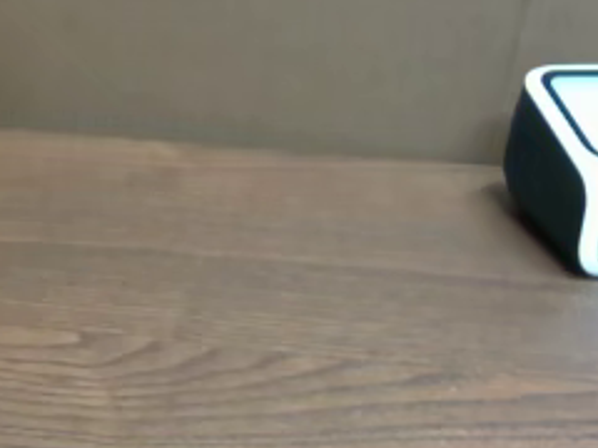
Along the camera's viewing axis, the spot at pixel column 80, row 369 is 0.37 meters out.
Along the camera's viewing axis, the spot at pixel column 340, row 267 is 0.49 meters out.
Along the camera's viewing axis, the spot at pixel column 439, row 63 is 0.62 meters out.
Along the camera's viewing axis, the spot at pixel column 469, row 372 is 0.41 meters out.
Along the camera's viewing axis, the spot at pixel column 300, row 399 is 0.38 meters out.
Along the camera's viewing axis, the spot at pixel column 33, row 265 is 0.45 meters out.
